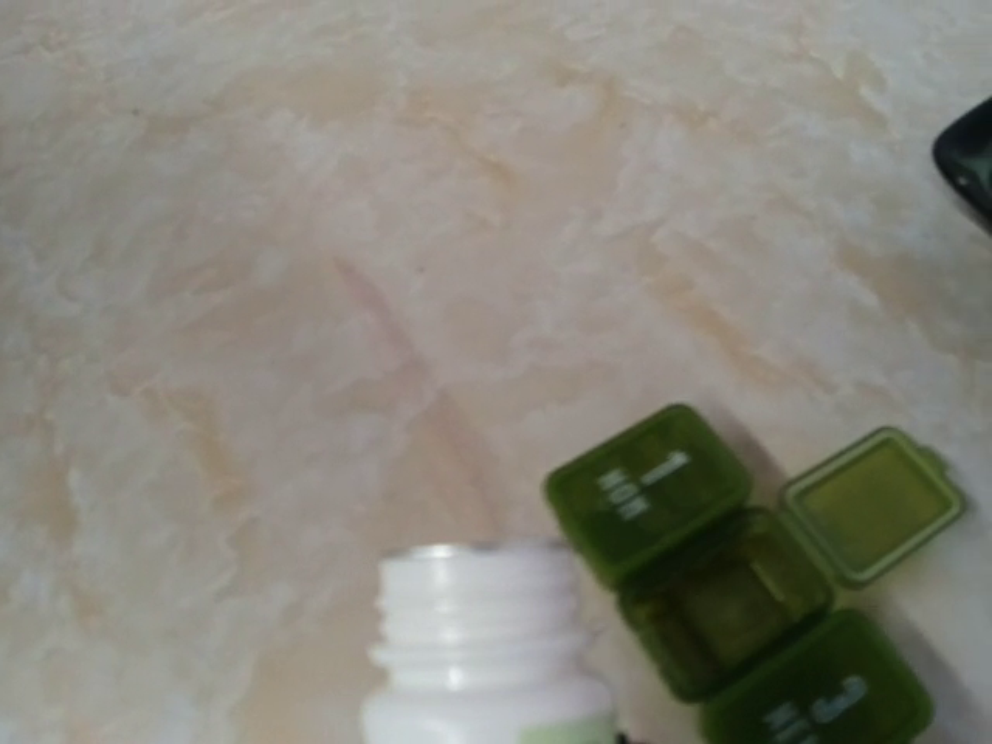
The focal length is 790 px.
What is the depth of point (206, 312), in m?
0.252
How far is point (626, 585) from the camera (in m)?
0.162
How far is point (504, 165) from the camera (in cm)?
27.0
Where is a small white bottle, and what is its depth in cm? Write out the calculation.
Location: (484, 636)
Edge pixels: (383, 643), (588, 643)
Size in the image = 588 - 383 = 205 px
Actual size: about 2.2 cm
Distance = focal length * actual size / size in the image = 790 * 2.2 / 205 = 8.5 cm
